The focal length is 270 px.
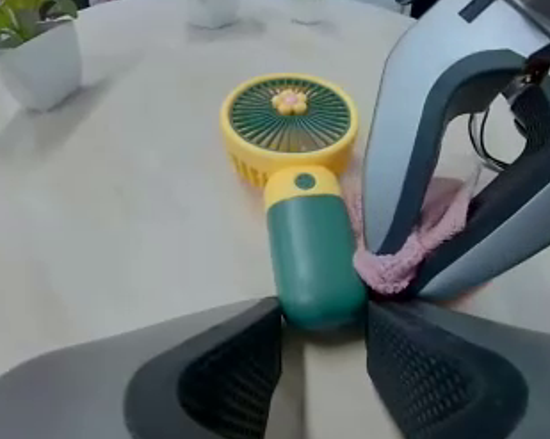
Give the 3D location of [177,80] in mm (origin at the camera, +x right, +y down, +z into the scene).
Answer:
(-101, -133, 242)

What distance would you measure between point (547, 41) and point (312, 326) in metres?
0.149

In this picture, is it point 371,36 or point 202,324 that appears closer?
point 202,324

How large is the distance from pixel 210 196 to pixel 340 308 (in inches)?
3.94

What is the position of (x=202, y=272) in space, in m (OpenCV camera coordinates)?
(-0.036, 0.026, 0.134)

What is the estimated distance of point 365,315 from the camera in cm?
10.2

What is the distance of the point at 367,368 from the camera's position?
0.342ft

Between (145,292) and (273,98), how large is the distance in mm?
120

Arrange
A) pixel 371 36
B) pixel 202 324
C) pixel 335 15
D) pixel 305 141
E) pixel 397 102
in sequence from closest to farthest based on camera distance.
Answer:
pixel 202 324
pixel 397 102
pixel 305 141
pixel 371 36
pixel 335 15

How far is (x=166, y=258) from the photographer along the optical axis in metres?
0.139

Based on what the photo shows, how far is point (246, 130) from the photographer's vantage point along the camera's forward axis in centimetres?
13.4

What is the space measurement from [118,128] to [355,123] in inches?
7.19

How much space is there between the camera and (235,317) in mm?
84

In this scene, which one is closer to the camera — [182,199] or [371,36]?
[182,199]

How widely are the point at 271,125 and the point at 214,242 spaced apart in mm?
68

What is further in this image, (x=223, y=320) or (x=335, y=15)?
(x=335, y=15)

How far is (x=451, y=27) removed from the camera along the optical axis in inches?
3.08

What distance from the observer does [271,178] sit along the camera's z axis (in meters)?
0.129

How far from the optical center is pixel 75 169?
17.4cm

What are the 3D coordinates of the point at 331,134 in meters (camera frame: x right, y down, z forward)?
(0.028, -0.043, 0.129)

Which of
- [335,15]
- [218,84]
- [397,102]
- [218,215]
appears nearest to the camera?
[397,102]

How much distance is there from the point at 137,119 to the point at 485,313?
10.70 inches

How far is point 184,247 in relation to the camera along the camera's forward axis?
142 millimetres
